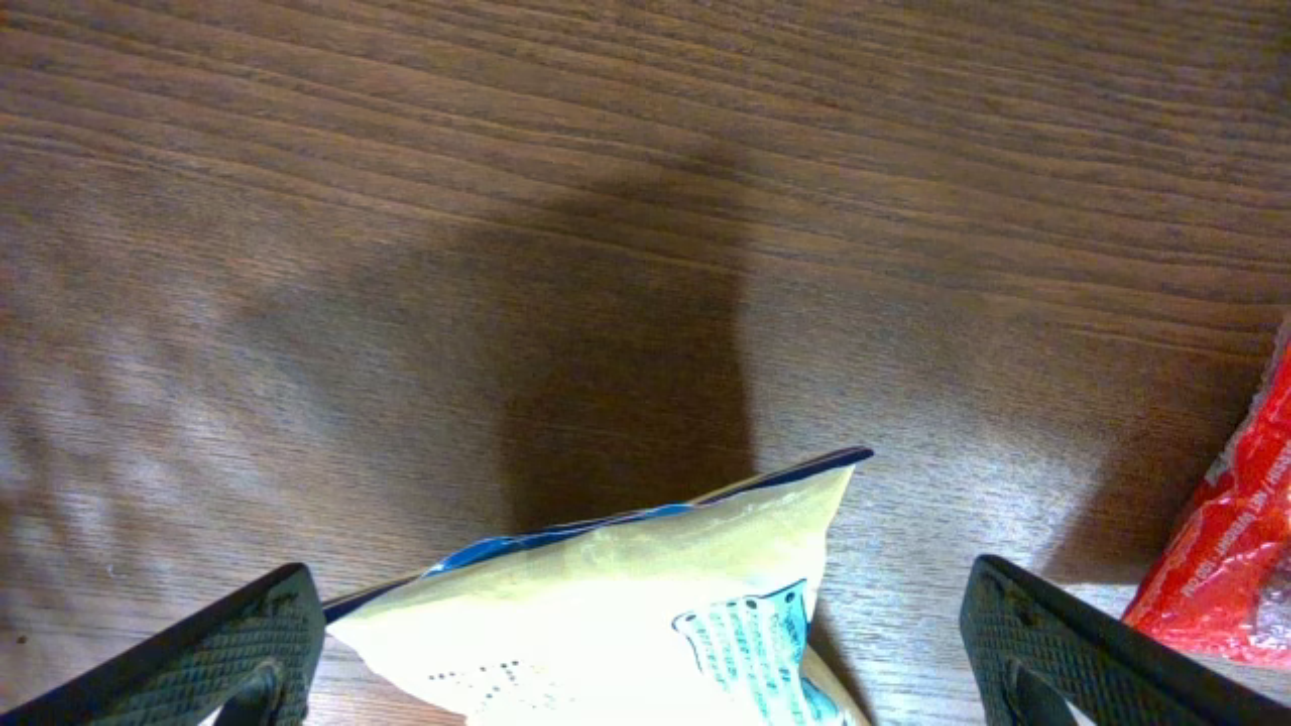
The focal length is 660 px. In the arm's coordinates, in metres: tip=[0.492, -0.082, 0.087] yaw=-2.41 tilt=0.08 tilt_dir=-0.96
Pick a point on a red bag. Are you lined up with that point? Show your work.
Red bag: pixel (1213, 601)
Going straight down, the gripper lands at: (642, 359)
Error right in the image ≈ 0.162 m
Error up in the image ≈ -0.062 m
Image right, in the arm's axes = (cos(yaw), sin(yaw)) = (cos(-2.41), sin(-2.41)) = (-0.744, -0.668)
Image up, in the arm's axes = (-sin(yaw), cos(yaw)) = (0.668, -0.744)
Move = error right × image right + error up × image up = 0.162 × (-0.744, -0.668) + (-0.062) × (0.668, -0.744) = (-0.162, -0.062) m
Target = tip + move = (0.492, -0.082) + (-0.162, -0.062) = (0.330, -0.144) m
Distance to move = √((-0.162)² + (-0.062)²) = 0.173 m
Lined up (within 0.02 m)? 0.173 ≥ 0.02, so no
